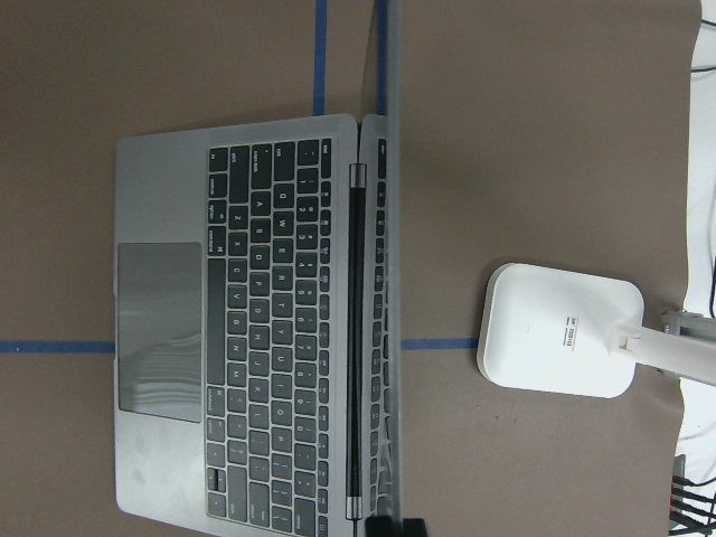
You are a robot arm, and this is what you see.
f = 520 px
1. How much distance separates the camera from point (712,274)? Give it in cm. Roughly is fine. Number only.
68
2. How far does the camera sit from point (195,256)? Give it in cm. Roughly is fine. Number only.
43
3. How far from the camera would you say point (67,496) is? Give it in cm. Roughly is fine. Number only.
42
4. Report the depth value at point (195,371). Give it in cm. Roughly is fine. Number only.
43
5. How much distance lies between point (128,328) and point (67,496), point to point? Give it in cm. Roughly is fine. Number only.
15
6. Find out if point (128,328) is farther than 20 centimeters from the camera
yes
